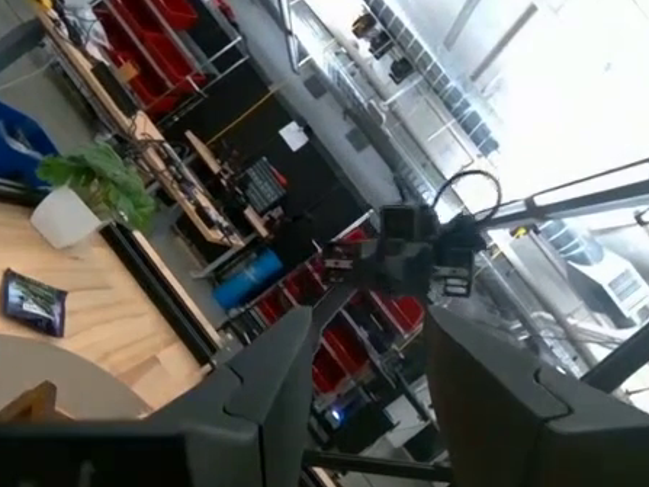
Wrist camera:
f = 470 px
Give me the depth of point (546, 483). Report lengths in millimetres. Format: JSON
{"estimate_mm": 58}
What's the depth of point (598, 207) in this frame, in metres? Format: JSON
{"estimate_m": 2.420}
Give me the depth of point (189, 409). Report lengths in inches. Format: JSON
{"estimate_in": 2.4}
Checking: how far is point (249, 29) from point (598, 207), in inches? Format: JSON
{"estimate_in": 148.0}
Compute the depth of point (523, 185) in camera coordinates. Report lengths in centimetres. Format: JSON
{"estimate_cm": 391.2}
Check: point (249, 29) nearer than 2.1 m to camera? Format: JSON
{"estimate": false}
